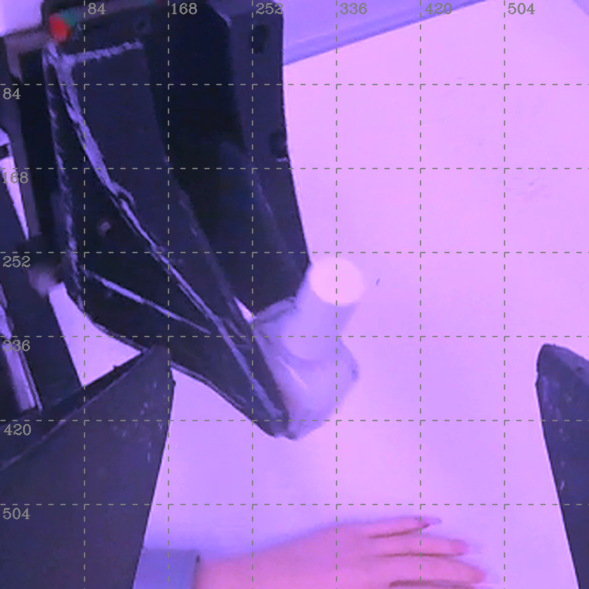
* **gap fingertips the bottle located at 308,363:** 2.0 in
